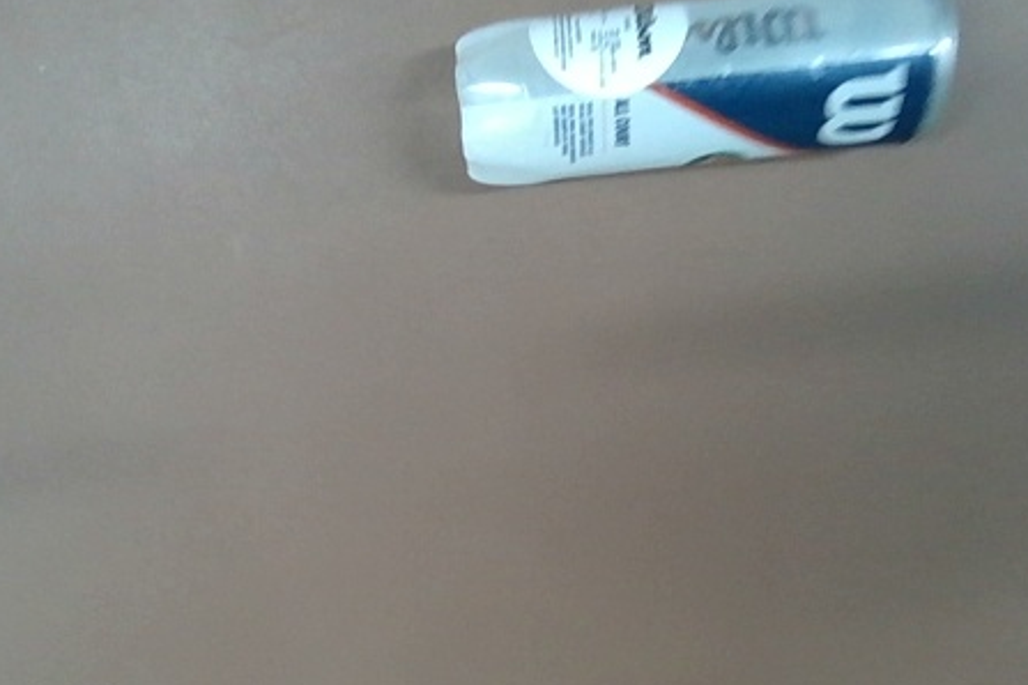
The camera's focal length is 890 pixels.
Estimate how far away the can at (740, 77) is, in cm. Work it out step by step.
Actual size ≈ 21.5 cm
Opposite edges: (461, 111), (956, 51)
Size in the image = √((956 - 461)² + (111 - 51)²) = 499 px
Distance from the camera = focal length · actual size / size in the image = 890 · 21.5 / 499 = 38.3 cm
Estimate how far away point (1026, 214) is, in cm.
46.1
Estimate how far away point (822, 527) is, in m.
0.529
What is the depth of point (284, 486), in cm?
54.9
